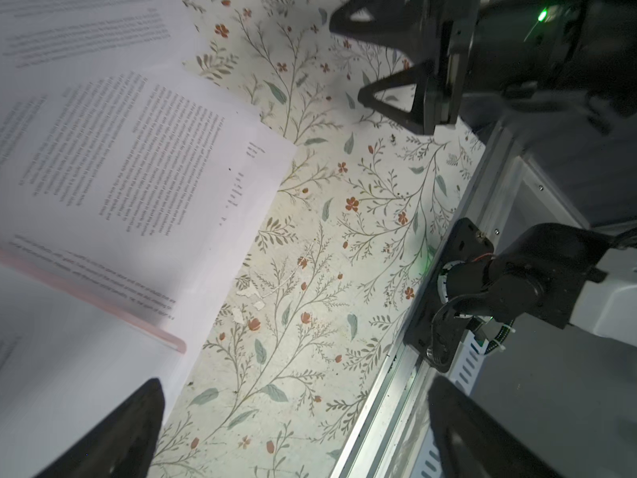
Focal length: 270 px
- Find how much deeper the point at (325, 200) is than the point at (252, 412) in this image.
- about 7.4 centimeters
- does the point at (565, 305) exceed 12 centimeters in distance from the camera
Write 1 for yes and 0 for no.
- 1
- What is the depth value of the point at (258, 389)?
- about 26.1 centimeters
